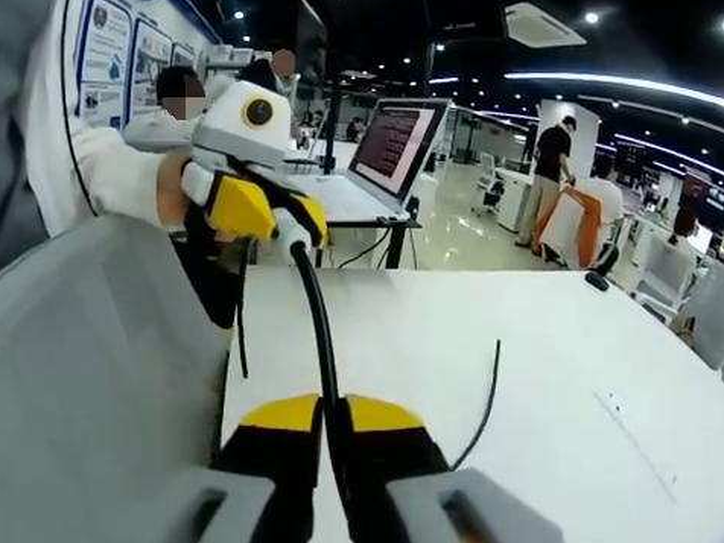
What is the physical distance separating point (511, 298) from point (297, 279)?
1.619 feet

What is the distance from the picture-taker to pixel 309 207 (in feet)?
0.644

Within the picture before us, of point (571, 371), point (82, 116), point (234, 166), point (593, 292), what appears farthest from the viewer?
point (82, 116)

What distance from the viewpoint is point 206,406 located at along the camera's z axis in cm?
32.4

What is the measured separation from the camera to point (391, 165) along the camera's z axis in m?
0.669

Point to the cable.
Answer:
[321,329]

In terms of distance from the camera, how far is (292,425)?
3.41 inches

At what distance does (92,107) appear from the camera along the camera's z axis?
4.239ft

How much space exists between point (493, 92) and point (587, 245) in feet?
13.530

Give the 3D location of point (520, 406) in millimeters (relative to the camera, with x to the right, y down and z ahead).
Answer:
(235, 199, 397)

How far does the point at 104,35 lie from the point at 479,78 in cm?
552.6

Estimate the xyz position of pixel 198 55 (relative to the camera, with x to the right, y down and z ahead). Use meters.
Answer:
(-1.999, -2.692, 2.930)

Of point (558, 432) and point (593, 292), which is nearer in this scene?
point (558, 432)

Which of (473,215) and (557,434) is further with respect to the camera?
(473,215)

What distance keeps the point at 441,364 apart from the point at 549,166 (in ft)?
10.045

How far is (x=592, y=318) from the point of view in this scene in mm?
659

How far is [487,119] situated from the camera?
494.6 cm

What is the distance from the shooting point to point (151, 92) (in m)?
2.070
